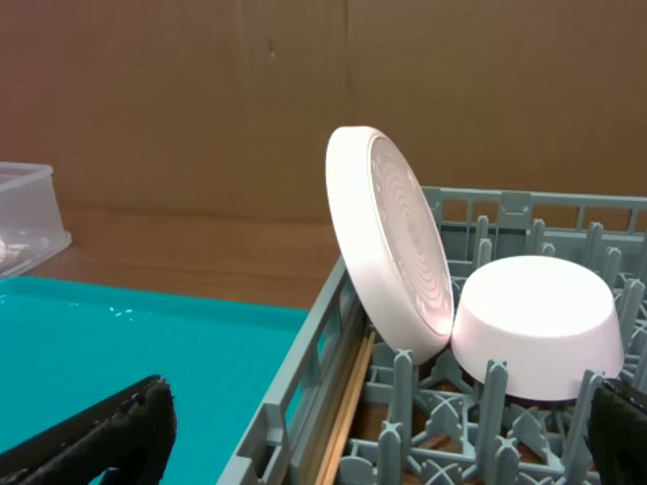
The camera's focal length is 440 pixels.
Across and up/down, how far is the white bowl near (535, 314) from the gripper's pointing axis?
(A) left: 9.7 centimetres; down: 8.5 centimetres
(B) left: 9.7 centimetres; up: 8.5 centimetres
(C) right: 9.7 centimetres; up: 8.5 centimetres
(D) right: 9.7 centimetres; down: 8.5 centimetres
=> (D)
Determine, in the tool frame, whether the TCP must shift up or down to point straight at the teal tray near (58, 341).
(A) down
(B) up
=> (A)
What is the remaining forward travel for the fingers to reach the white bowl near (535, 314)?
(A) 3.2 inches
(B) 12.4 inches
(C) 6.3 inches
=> (C)
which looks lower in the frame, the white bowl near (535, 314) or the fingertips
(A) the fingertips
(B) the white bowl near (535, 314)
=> (A)
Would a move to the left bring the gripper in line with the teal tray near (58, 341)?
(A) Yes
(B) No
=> (A)
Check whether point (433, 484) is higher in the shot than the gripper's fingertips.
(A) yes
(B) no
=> (B)
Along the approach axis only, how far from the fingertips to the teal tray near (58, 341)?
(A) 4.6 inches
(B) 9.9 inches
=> (B)
